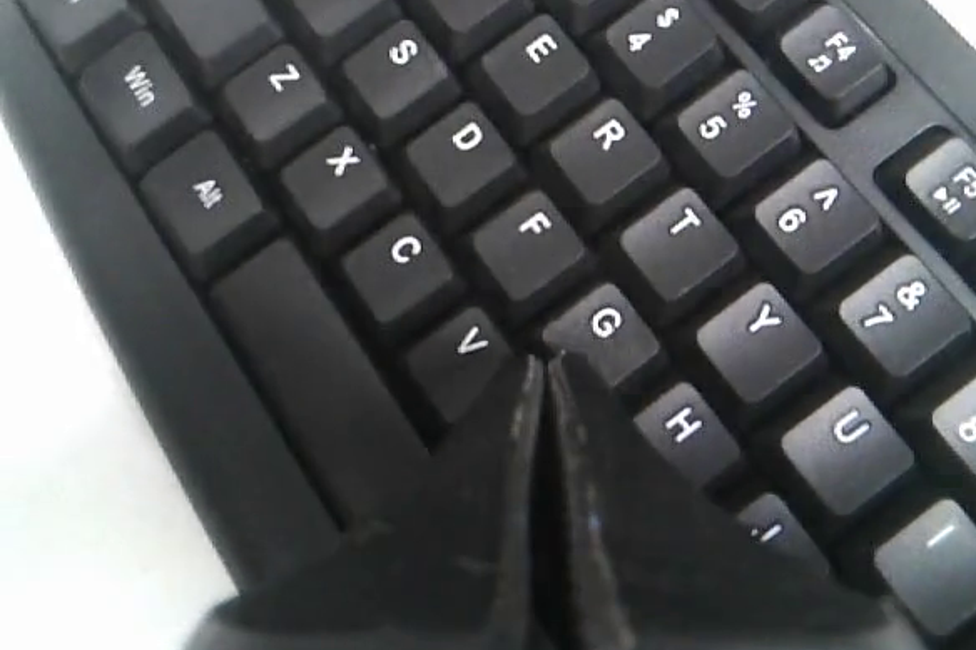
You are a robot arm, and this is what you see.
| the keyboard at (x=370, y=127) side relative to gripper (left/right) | left |
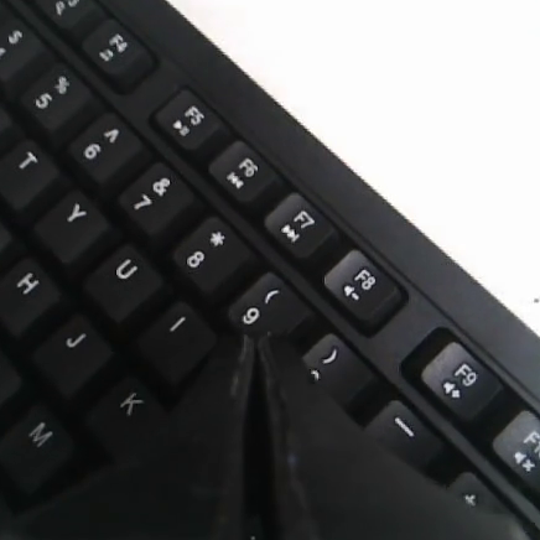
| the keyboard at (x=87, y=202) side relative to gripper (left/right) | left |
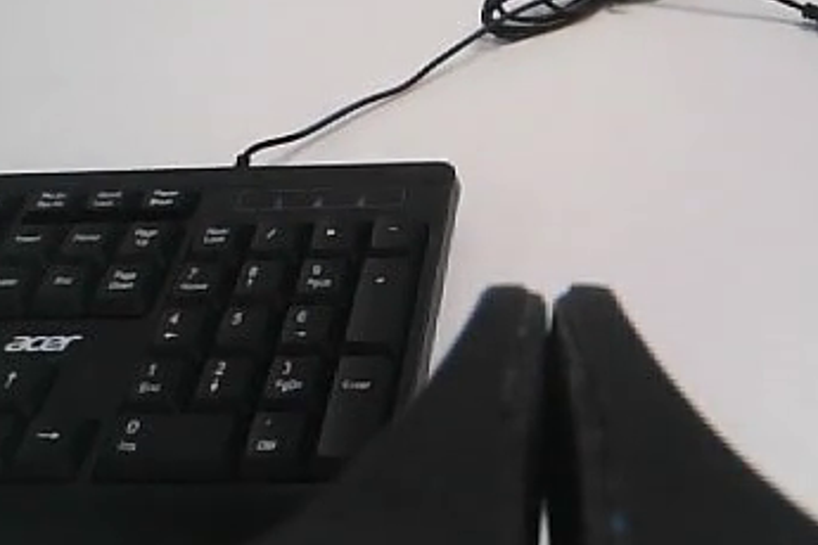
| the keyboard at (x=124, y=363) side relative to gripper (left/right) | left |
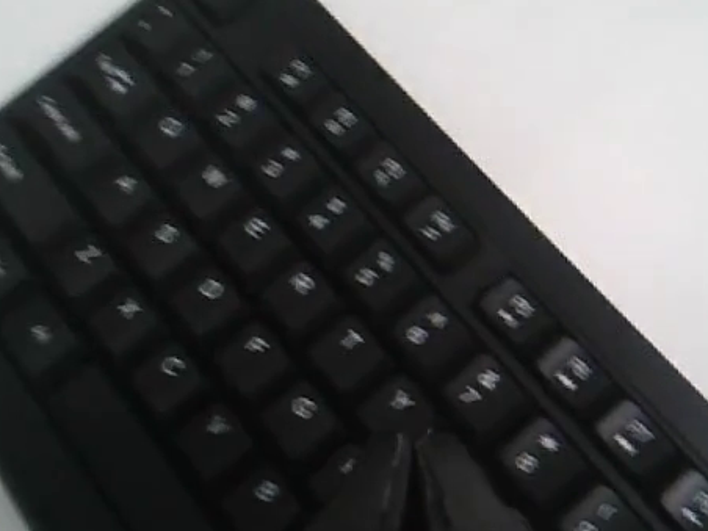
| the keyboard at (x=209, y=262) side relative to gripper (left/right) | left |
